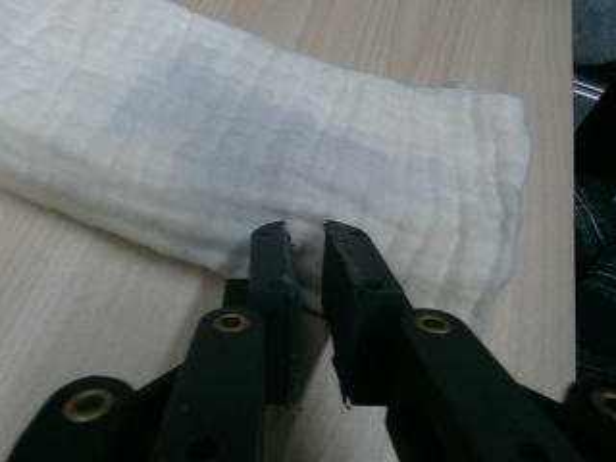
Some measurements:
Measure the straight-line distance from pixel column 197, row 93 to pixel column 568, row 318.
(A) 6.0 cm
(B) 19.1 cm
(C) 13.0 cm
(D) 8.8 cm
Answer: C
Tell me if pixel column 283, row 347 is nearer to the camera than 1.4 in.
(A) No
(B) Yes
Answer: A
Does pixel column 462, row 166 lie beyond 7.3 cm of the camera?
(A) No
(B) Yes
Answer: B
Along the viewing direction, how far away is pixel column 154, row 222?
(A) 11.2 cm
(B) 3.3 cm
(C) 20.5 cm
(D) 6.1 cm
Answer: A
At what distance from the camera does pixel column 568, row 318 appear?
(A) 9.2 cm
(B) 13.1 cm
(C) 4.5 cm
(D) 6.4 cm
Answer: B
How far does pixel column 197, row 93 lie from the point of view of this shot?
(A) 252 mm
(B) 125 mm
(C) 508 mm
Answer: B
